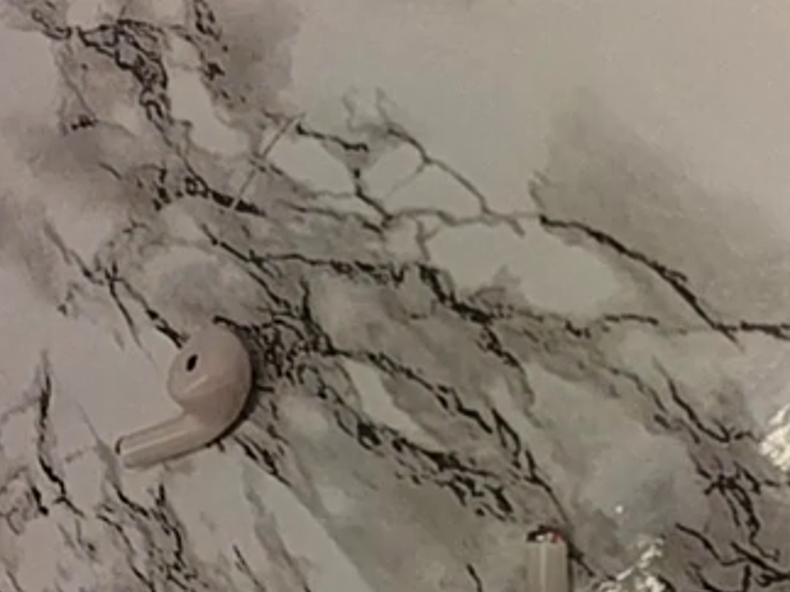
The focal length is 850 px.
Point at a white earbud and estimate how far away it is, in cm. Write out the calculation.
Pixel: (209, 380)
Opposite edges: (169, 392), (226, 430)
Size in pixels = sqrt((226 - 169)^2 + (430 - 392)^2) = 69 px
Real size: about 1.2 cm
Depth = focal length * real size / size in pixels = 850 * 1.2 / 69 = 14.8 cm
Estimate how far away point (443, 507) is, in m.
0.134
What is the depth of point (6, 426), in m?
0.165
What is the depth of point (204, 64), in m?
0.167
